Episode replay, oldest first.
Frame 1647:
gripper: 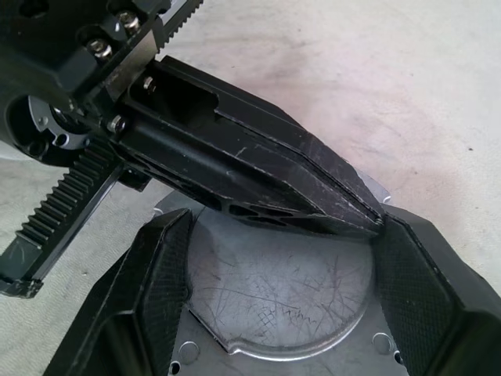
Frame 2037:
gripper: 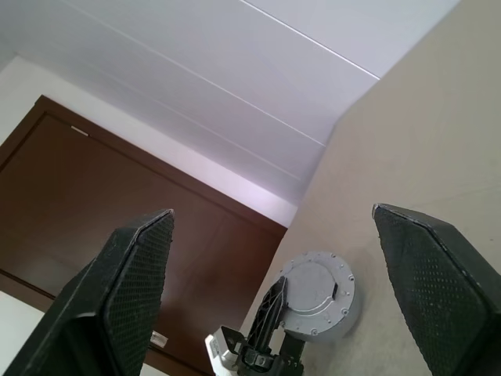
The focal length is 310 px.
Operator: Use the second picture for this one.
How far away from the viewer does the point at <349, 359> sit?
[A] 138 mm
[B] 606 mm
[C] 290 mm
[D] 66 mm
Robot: C
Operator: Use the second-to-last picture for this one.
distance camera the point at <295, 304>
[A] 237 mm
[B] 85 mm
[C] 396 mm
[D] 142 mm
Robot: B
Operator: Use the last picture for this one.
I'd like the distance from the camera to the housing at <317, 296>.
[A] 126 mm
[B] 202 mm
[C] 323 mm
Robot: C
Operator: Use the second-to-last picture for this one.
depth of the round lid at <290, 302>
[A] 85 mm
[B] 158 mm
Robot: A
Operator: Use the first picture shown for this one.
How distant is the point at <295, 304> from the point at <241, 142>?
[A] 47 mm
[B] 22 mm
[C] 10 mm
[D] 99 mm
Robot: A
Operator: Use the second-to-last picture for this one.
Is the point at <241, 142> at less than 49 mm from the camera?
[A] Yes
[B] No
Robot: B
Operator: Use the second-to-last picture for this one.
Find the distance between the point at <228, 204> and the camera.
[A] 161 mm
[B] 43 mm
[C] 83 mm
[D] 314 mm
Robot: C
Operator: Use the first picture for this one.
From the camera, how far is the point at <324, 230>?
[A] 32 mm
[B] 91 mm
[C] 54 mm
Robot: B
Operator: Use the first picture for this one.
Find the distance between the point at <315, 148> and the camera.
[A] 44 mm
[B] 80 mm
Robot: B
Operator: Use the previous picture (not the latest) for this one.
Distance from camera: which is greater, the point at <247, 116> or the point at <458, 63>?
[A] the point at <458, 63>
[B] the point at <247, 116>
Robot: A
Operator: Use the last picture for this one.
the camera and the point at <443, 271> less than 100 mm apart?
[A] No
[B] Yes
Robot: B
